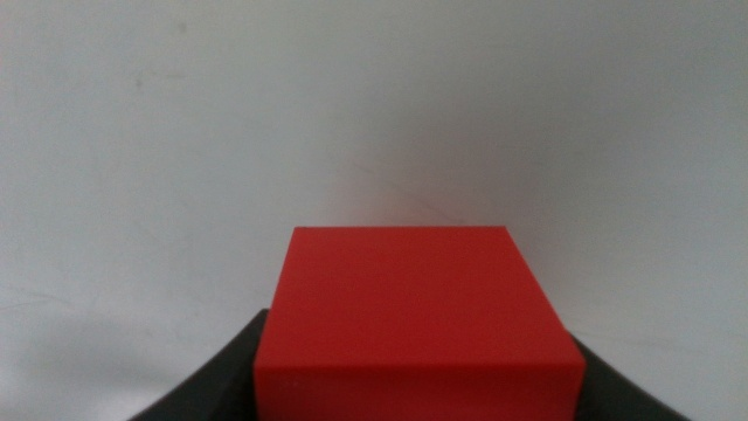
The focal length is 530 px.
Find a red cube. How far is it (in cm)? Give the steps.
Location: (414, 333)
Edges: (267, 323), (560, 323)
Apparent size = 560 - 267 = 293 px
Actual size: about 4.9 cm
Distance from the camera = focal length * actual size / apparent size = 530 * 4.9 / 293 = 8.9 cm
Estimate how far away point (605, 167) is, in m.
0.136
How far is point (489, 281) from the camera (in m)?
0.099
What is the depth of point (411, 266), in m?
0.102
